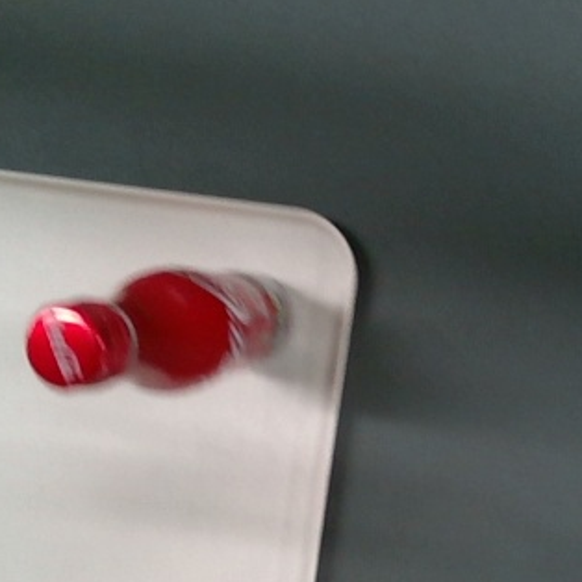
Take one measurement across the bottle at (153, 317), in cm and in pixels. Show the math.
Actual span ~ 4.4 cm
Edges: (153, 271), (153, 386)
Apparent span = 386 - 271 = 115 px
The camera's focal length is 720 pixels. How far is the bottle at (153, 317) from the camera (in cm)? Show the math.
Depth = focal length * actual span / apparent span = 720 * 4.4 / 115 = 27.5 cm
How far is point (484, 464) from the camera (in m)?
0.391
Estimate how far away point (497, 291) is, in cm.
38.1
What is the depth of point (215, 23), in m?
0.381
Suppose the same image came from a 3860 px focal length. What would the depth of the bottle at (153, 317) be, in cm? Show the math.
Depth = focal length * actual span / apparent span = 3860 * 4.4 / 115 = 147.7 cm
